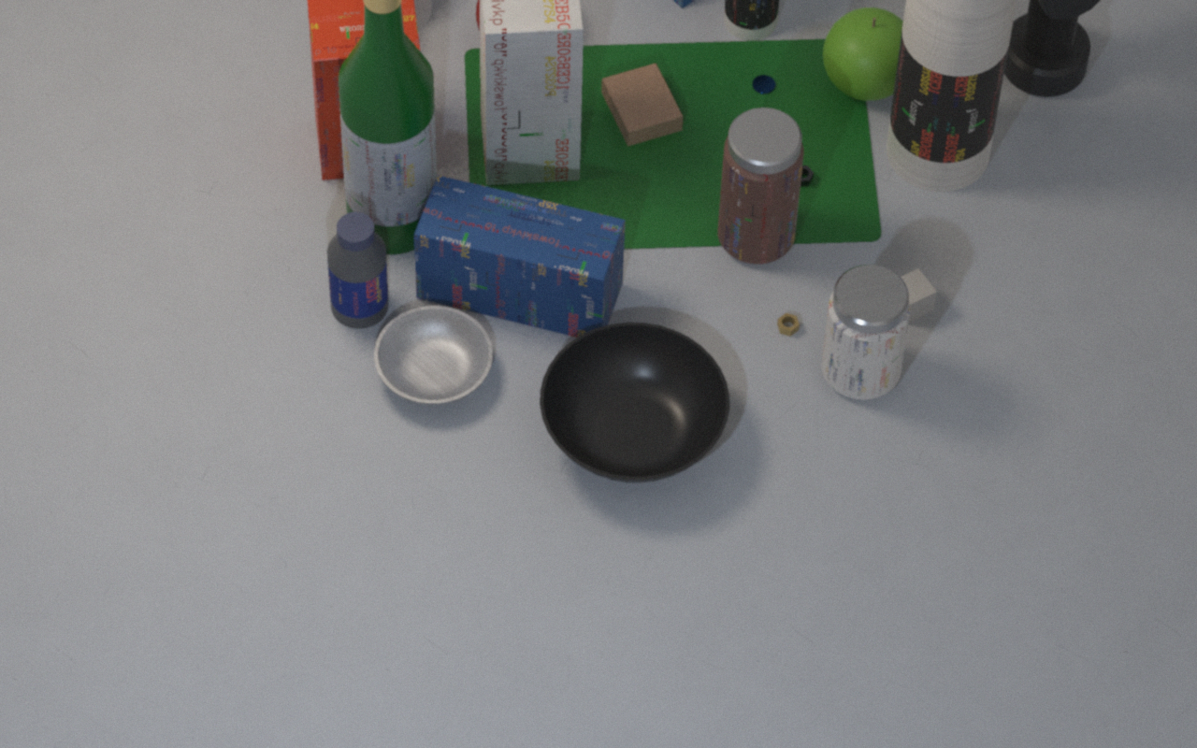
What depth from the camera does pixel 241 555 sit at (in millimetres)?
2916

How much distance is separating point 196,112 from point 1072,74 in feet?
2.46

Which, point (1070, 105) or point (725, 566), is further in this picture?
point (1070, 105)

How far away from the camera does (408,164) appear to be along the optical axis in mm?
2989

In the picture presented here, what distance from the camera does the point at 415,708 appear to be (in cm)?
284.2

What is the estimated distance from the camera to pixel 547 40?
9.756ft

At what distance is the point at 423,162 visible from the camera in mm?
3001

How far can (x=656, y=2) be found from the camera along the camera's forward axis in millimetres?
3244

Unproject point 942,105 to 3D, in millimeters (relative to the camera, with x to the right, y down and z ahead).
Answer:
(281, -220, 3037)

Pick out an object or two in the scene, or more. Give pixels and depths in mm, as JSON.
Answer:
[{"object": "jar", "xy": [760, 186], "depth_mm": 2990}]

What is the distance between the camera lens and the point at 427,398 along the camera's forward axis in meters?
3.00

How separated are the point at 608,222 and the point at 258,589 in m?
0.41

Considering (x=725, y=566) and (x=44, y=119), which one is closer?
(x=725, y=566)

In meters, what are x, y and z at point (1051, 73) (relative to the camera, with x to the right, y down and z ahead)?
(0.387, -0.257, 3.165)

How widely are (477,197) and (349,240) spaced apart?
0.12 meters

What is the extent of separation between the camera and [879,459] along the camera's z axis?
297.9 cm

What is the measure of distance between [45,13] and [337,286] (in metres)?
0.42
